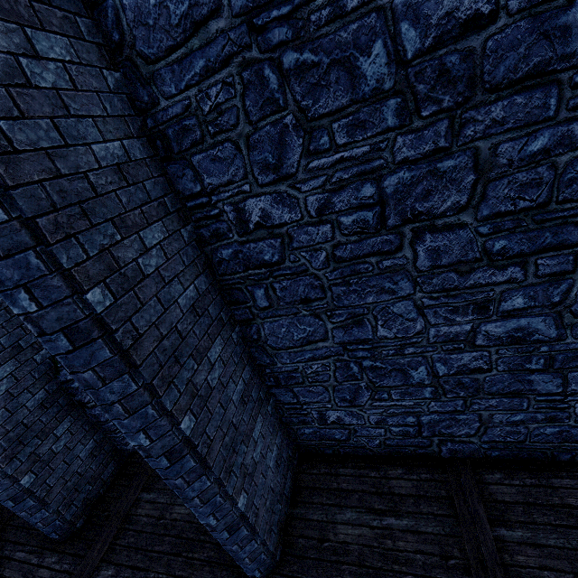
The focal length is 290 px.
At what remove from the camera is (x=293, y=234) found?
3213 mm

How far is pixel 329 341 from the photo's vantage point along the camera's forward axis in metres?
3.91

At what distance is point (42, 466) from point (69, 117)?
19.4ft

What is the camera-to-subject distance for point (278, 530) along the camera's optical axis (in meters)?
4.29

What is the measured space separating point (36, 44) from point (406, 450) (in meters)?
6.35

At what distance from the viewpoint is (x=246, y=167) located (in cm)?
294

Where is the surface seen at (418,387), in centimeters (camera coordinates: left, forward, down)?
(-180, 400, 137)

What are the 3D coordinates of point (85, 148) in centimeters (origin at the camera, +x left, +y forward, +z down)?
(160, 226, -110)

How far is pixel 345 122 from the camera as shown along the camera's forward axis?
2564 millimetres

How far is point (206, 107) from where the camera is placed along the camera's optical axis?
8.97ft

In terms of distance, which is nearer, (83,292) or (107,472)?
(83,292)

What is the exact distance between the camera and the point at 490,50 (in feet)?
7.00

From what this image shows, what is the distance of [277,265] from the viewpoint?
11.3ft

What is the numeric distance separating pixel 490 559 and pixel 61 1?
7.12m

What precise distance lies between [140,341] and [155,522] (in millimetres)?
4712

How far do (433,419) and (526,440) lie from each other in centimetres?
127

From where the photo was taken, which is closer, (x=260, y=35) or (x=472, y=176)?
(x=260, y=35)

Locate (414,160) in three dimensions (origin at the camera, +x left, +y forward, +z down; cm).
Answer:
(-113, 260, -116)

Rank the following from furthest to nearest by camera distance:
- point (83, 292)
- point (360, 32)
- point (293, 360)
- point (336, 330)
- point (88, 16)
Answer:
point (293, 360)
point (336, 330)
point (88, 16)
point (360, 32)
point (83, 292)

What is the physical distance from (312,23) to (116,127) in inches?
73.6

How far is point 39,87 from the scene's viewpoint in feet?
6.57

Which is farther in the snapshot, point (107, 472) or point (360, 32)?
point (107, 472)

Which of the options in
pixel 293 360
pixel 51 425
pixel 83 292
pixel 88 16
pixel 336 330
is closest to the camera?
pixel 83 292
